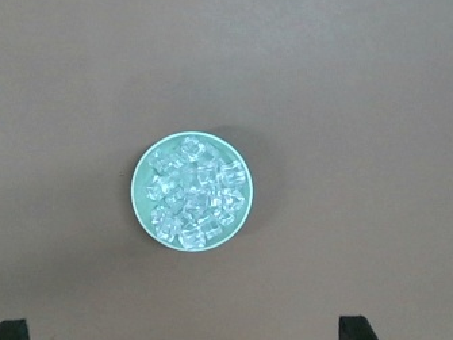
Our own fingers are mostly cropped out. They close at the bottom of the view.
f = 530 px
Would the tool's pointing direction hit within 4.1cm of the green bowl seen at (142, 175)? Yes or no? no
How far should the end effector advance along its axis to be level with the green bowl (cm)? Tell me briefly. About 42.6cm, forward only.
